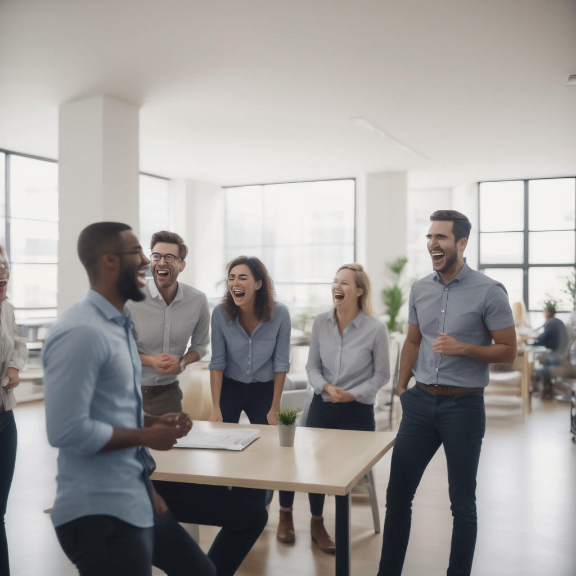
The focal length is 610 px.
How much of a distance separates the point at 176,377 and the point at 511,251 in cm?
944

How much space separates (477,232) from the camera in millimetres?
11555

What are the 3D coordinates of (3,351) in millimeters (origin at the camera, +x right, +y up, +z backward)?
(-1168, -259, -2490)

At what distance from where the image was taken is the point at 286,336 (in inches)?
130

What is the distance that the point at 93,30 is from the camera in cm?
455

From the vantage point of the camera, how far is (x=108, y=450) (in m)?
1.46

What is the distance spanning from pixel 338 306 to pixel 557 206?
8980 mm

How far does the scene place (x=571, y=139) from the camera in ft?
26.7

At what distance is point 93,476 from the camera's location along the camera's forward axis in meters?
1.46

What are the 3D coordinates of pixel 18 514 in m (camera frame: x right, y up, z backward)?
(-1.75, -1.48, -3.96)

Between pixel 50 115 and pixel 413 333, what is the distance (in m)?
5.50

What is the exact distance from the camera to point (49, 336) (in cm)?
144

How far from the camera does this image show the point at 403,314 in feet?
35.6

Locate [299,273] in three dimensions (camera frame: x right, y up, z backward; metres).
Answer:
(0.23, 0.30, -12.03)

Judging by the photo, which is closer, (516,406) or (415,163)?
(516,406)

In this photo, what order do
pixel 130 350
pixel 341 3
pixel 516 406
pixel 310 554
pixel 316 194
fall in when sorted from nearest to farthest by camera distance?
pixel 130 350 < pixel 310 554 < pixel 341 3 < pixel 516 406 < pixel 316 194

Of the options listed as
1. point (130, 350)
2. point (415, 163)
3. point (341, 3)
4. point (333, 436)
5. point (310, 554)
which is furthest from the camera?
point (415, 163)

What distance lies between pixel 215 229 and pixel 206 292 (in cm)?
130

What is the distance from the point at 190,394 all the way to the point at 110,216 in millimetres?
2322

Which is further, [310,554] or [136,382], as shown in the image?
[310,554]

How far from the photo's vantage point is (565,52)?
5070 millimetres

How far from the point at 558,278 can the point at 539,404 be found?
3710 mm

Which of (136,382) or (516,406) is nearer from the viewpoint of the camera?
(136,382)
